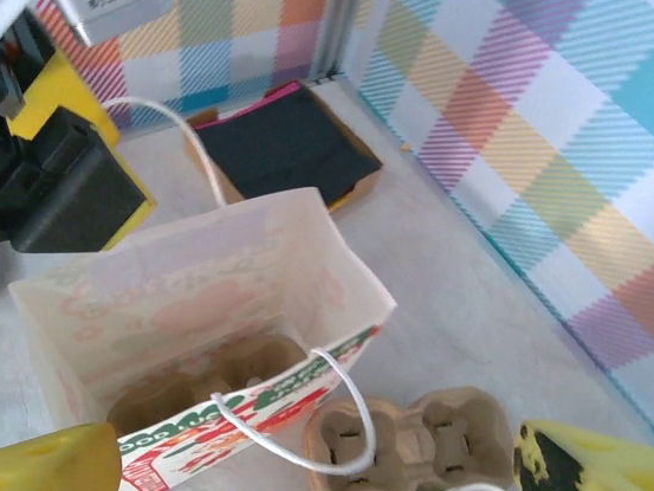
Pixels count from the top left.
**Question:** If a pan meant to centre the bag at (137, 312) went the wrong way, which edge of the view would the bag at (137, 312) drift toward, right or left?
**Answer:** left

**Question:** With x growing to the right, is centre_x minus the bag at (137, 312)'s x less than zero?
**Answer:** no

